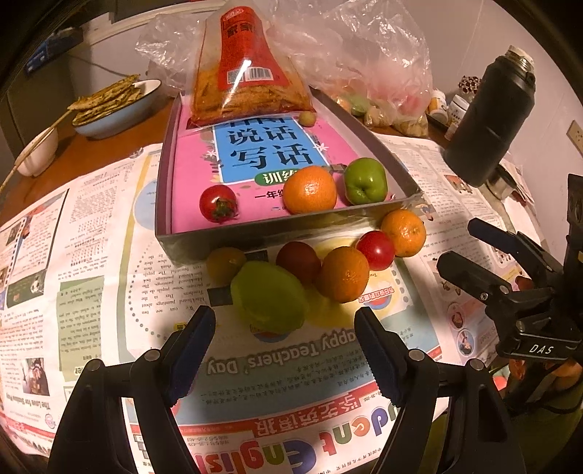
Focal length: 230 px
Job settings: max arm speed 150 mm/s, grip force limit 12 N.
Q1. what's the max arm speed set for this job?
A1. The max arm speed is 150 mm/s.

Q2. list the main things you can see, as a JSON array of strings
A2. ["grey tray", "round fruits", "orange and red snack bag", "clear plastic bag", "black bottle", "blue-grey bowl", "printed paper table covering", "black gripper fingers"]

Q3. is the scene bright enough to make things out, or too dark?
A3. Bright enough, well lit

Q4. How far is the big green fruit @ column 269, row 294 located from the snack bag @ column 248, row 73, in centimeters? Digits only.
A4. 27

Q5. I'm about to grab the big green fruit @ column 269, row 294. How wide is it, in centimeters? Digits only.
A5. 5

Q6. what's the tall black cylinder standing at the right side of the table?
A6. It looks like a black bottle or thermos.

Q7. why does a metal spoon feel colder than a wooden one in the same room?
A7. Metal conducts heat away from your hand faster than wood does.

